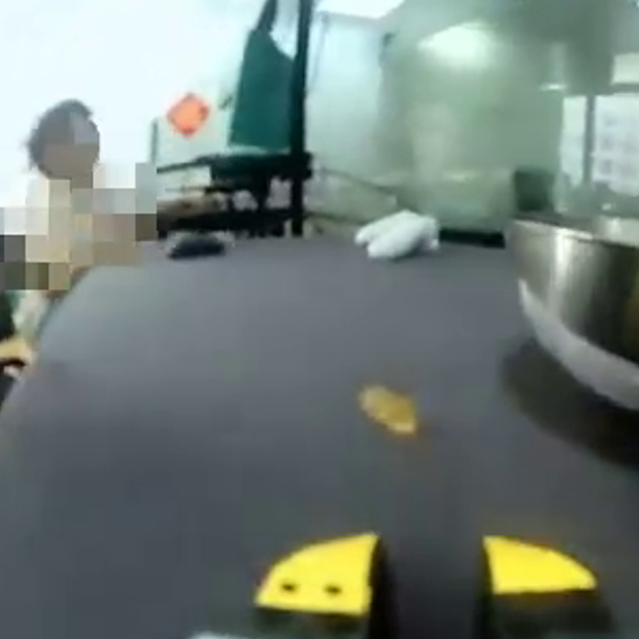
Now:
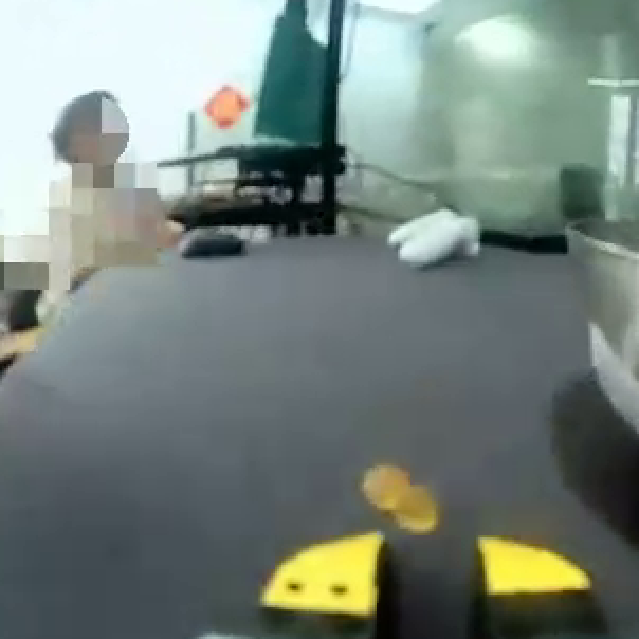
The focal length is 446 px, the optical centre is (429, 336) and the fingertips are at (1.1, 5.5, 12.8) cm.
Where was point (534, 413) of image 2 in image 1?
[490, 378]
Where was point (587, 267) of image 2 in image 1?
[515, 243]
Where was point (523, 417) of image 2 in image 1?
[482, 384]
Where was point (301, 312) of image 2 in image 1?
[286, 300]
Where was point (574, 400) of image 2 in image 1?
[522, 362]
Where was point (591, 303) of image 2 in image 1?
[518, 268]
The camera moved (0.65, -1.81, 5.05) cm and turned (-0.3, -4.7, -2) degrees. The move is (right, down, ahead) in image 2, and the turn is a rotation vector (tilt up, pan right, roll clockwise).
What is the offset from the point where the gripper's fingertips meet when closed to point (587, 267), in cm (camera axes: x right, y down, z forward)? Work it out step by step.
Same point in image 1: (515, 243)
Lens distortion: too large to triangulate
Estimated depth ≈ 13.3 cm
Right of the camera ≈ 4.9 cm
Down from the camera ≈ -2.2 cm
From the fingertips = (right, down, depth) − fingertips = (4.9, -2.2, 13.3) − (1.1, 5.5, 12.8) = (3.8, -7.7, 0.5) cm
Between the fingers? no
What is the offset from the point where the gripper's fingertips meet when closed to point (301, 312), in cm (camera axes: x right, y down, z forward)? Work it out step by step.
Same point in image 1: (286, 300)
Lens distortion: too large to triangulate
Estimated depth ≈ 34.8 cm
Right of the camera ≈ -10.3 cm
Down from the camera ≈ -2.0 cm
From the fingertips = (right, down, depth) − fingertips = (-10.3, -2.0, 34.8) − (1.1, 5.5, 12.8) = (-11.4, -7.5, 22.0) cm
Between the fingers? no
